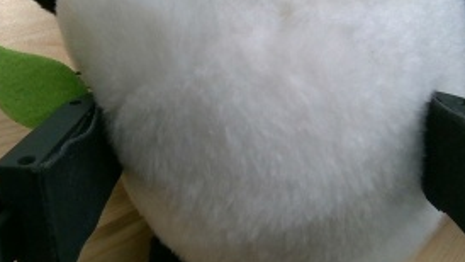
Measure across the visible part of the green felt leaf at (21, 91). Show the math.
Real size ≈ 2.1 cm
Opposite edges: (12, 118), (34, 54)
Apparent size = sqrt((34 - 12)^2 + (118 - 54)^2) = 68 px
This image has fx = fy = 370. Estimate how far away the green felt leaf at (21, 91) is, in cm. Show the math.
Depth = focal length * real size / apparent size = 370 * 2.1 / 68 = 11.4 cm
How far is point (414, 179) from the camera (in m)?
0.087
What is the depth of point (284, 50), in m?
0.077
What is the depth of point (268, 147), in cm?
7.6
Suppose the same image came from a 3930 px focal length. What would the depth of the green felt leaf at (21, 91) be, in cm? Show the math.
Depth = focal length * real size / apparent size = 3930 * 2.1 / 68 = 121.4 cm
